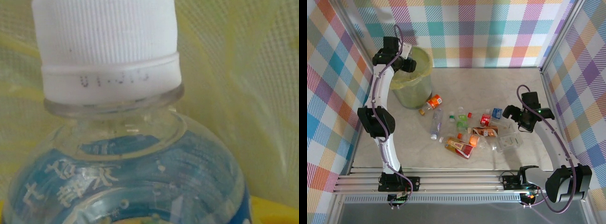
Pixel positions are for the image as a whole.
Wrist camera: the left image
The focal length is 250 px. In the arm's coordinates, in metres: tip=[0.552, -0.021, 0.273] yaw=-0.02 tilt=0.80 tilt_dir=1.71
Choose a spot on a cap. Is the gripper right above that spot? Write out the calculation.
Cap: at (105, 35)
Where the gripper would land: (134, 202)
Offset right in the picture ≈ 0.001 m
Offset up in the picture ≈ 0.038 m
Picture right, in the arm's axes = (cos(yaw), sin(yaw)) = (cos(-0.02), sin(-0.02)) = (1.000, -0.020)
Picture up, in the arm's axes = (-sin(yaw), cos(yaw)) = (0.020, 1.000)
Move = offset right · picture right + offset up · picture up = 0.001 · (1.000, -0.020) + 0.038 · (0.020, 1.000) = (0.002, 0.038) m
New position = tip + move = (0.552, -0.021) + (0.002, 0.038) = (0.554, 0.017) m
Length of the move = √(0.002² + 0.038²) = 0.038 m
Lined up (within 0.02 m)? 0.038 ≥ 0.02, so no
